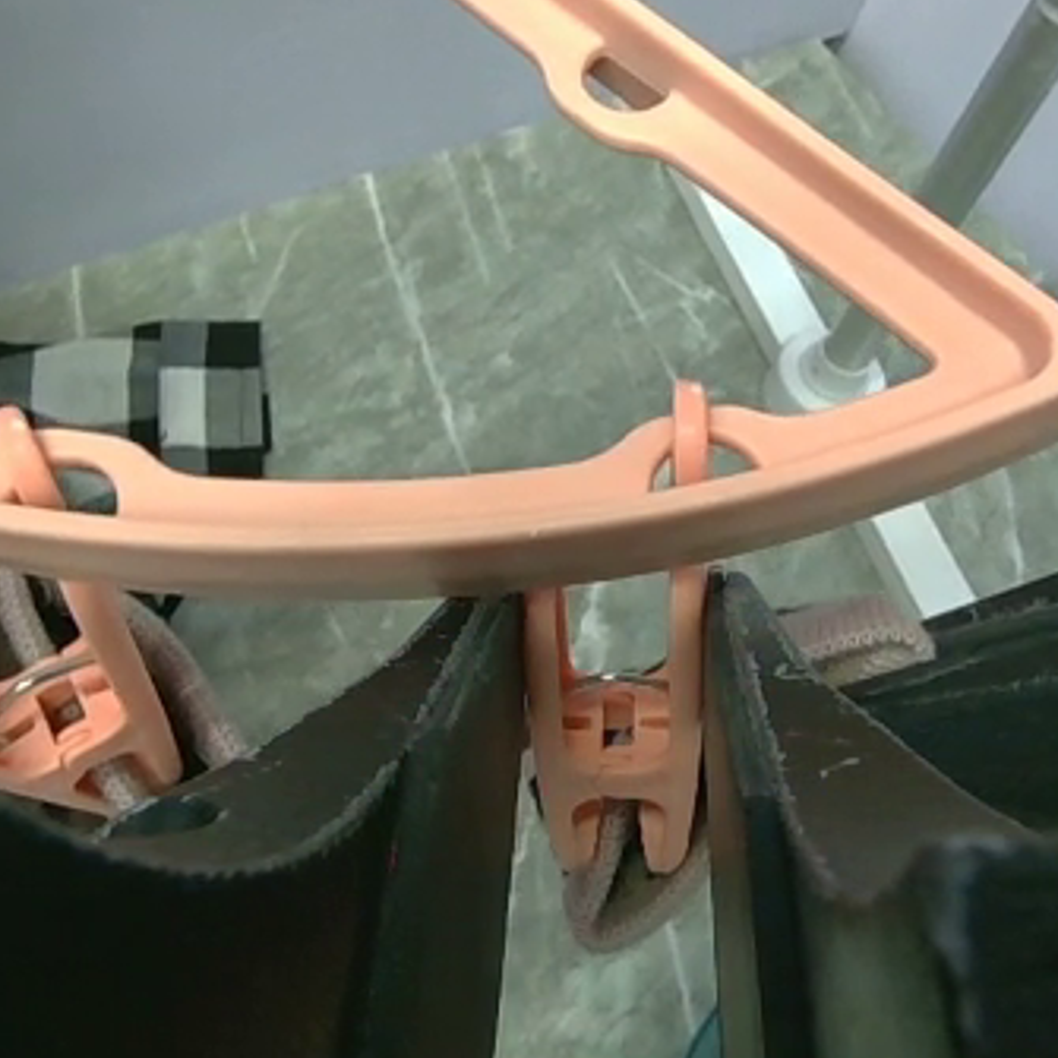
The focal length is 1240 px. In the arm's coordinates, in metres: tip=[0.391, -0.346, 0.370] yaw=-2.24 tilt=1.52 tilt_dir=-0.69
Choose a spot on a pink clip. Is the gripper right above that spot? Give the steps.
Pink clip: at (33, 734)
Where the gripper would land: (622, 597)
Gap right in the image ≈ -0.066 m
Gap up in the image ≈ -0.014 m
Image right, in the arm's axes = (cos(yaw), sin(yaw)) = (cos(-2.24), sin(-2.24)) = (-0.620, -0.784)
Image up, in the arm's axes = (-sin(yaw), cos(yaw)) = (0.784, -0.620)
Move = gap right × image right + gap up × image up = -0.066 × (-0.620, -0.784) + (-0.014) × (0.784, -0.620) = (0.030, 0.060) m
Goal = tip + move = (0.391, -0.346) + (0.030, 0.060) = (0.421, -0.286) m
Length of the move = √(0.030² + 0.060²) = 0.067 m
Lined up (within 0.02 m)? 0.067 ≥ 0.02, so no
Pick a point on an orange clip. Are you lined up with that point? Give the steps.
Orange clip: at (607, 734)
Where the gripper would land: (622, 597)
Gap right in the image ≈ 0.000 m
Gap up in the image ≈ -0.015 m
Image right, in the arm's axes = (cos(yaw), sin(yaw)) = (cos(-2.24), sin(-2.24)) = (-0.620, -0.784)
Image up, in the arm's axes = (-sin(yaw), cos(yaw)) = (0.784, -0.620)
Move = gap right × image right + gap up × image up = 0.000 × (-0.620, -0.784) + (-0.015) × (0.784, -0.620) = (-0.012, 0.009) m
Goal = tip + move = (0.391, -0.346) + (-0.012, 0.009) = (0.379, -0.337) m
Length of the move = √((-0.012)² + 0.009²) = 0.015 m
Lined up (within 0.02 m)? 0.015 < 0.02, so yes
